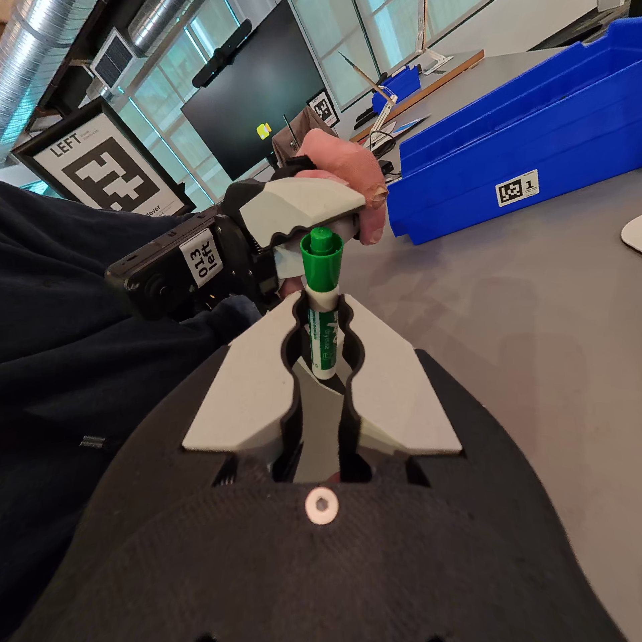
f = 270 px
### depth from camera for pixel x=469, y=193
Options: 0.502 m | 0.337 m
0.337 m

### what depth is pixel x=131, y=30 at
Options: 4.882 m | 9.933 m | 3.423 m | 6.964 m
3.423 m

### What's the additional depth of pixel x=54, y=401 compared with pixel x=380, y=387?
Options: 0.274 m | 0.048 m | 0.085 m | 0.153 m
0.153 m

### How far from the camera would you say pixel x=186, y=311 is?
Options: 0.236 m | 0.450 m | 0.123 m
0.450 m

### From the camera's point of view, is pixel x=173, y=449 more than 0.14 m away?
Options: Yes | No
No

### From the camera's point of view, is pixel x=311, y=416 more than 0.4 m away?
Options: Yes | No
No

